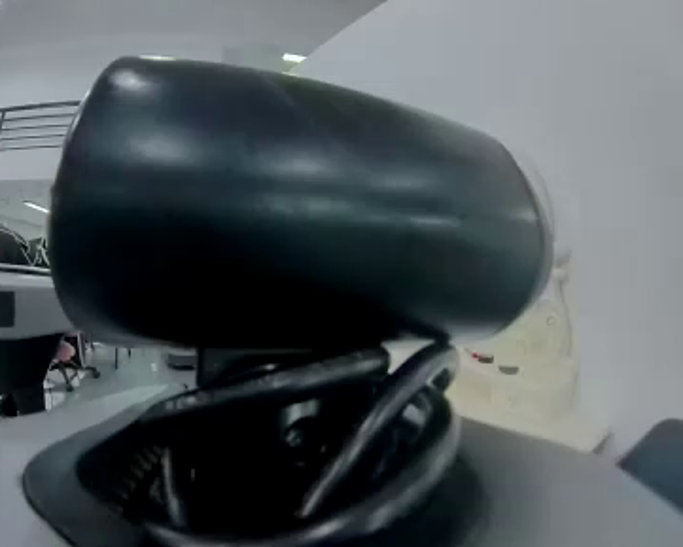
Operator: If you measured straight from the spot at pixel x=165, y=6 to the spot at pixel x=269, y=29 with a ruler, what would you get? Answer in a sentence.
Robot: distance from the spot at pixel x=165, y=6 to the spot at pixel x=269, y=29 is roughly 1.73 meters
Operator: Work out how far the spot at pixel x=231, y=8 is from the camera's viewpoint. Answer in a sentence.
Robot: The spot at pixel x=231, y=8 has a depth from the camera of 3.20 meters.
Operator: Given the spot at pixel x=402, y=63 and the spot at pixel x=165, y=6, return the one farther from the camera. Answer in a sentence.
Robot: Between the spot at pixel x=165, y=6 and the spot at pixel x=402, y=63, the one that lies farther from the camera is the spot at pixel x=165, y=6.
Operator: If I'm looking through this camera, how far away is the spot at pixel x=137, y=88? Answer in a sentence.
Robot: Judging by eye, the spot at pixel x=137, y=88 is 0.05 meters from the camera.
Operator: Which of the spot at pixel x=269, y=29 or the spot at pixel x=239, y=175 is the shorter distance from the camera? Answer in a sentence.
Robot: From the camera's viewpoint, the closer of the spot at pixel x=269, y=29 and the spot at pixel x=239, y=175 is the spot at pixel x=239, y=175.
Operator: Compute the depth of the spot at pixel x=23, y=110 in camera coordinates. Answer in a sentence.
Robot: From the viewpoint of this photo, the spot at pixel x=23, y=110 is 2.12 meters away.
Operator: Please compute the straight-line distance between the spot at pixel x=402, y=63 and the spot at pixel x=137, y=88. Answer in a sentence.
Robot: The real-world distance between the spot at pixel x=402, y=63 and the spot at pixel x=137, y=88 is approximately 1.58 meters.
